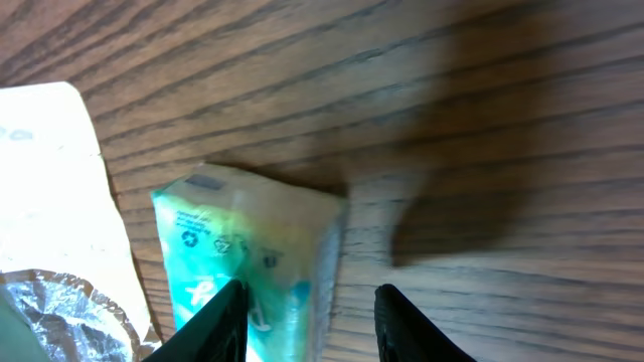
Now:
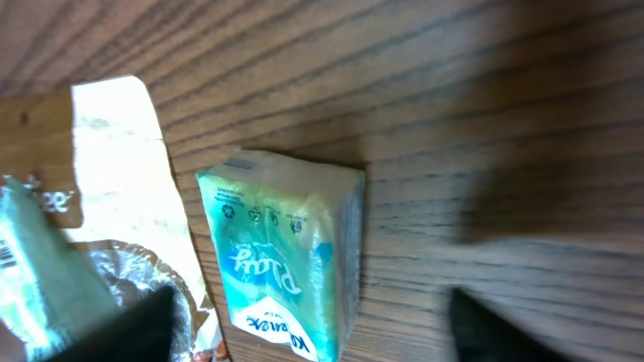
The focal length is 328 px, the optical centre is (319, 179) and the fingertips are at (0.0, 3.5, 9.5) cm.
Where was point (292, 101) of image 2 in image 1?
[248, 117]
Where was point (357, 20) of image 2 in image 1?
[320, 34]
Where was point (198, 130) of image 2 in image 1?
[142, 145]
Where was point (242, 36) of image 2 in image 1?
[192, 44]
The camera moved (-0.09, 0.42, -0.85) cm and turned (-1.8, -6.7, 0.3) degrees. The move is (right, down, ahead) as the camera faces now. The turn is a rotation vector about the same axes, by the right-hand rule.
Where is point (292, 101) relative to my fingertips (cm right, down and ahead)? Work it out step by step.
Match in image 1: (248, 117)
Lens distortion: small
With the camera's turn undone = (248, 117) rotated by (1.8, 6.7, -0.3) degrees = (287, 108)
Parallax in y = 108 − 101 = 7 px, too small to triangulate
Depth ≈ 10.9 cm
Right of the camera = (x − centre x) × depth / focal length = (292 − 319) × 10.9 / 328 = -0.9 cm
Down from the camera = (y − centre y) × depth / focal length = (101 − 179) × 10.9 / 328 = -2.6 cm
From the fingertips = (right, down, depth) − fingertips = (-0.9, -2.6, 10.9) − (0.0, 3.5, 9.5) = (-0.9, -6.1, 1.4) cm
Between the fingers? no
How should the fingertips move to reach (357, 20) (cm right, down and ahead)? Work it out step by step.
Match in image 1: (320, 34)
Lens distortion: small
With the camera's turn undone = (320, 34) rotated by (1.8, 6.7, -0.3) degrees = (358, 20)
Parallax in x = 358 − 357 = 1 px, too small to triangulate
Depth ≈ 9.0 cm
Right of the camera = (x − centre x) × depth / focal length = (357 − 319) × 9.0 / 328 = 1.0 cm
Down from the camera = (y − centre y) × depth / focal length = (20 − 179) × 9.0 / 328 = -4.4 cm
From the fingertips = (right, down, depth) − fingertips = (1.0, -4.4, 9.0) − (0.0, 3.5, 9.5) = (1.0, -7.9, -0.5) cm
Between the fingers? no
